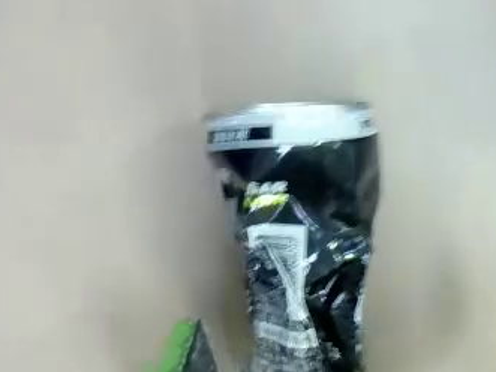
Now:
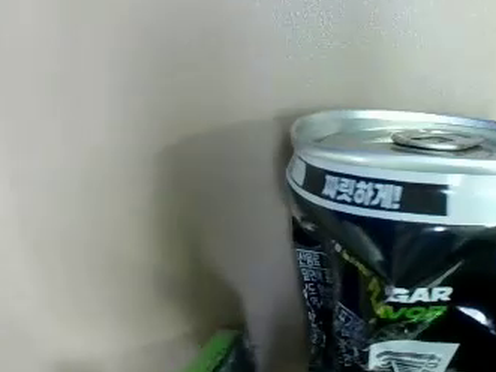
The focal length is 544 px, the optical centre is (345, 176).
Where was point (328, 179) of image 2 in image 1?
[215, 135]
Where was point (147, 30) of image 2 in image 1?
[121, 75]
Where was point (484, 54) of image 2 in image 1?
[337, 62]
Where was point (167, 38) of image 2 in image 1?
[133, 78]
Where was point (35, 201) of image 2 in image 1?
[59, 192]
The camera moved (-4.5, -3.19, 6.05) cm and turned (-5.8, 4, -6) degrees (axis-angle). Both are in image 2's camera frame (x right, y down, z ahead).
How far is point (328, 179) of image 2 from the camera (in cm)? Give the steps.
Same point in image 1: (215, 135)
Lens distortion: small
With the camera's turn undone = (215, 135) rotated by (5.8, -4, 6) degrees = (180, 62)
Disparity in x = 180 - 328 = -148 px
Pixels from centre = 180 - 345 = -165 px
Depth = (focal length × move right - pixels from centre × move ahead) / disparity = (544 × (-4.5) - (-165) × 6.05) / (-148) = (-2448 - (-998.25)) / (-148) = -1449.75 / (-148) = 9.8 cm
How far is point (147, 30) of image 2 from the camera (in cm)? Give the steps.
Same point in image 1: (121, 75)
Lens distortion: too large to triangulate
Depth by eye ≈ 11.7 cm
